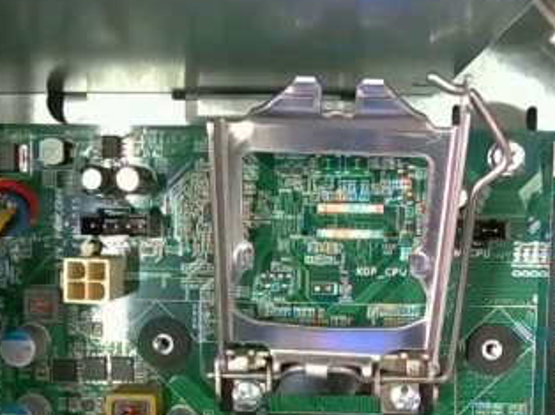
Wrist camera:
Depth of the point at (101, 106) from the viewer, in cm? 16.7 centimeters.
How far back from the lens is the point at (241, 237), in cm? 15.4 centimeters.
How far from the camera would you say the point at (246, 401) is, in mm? 155 millimeters.
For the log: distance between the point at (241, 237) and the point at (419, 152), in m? 0.045 meters.
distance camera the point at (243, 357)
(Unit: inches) 6.1 inches.
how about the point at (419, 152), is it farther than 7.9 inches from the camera No.
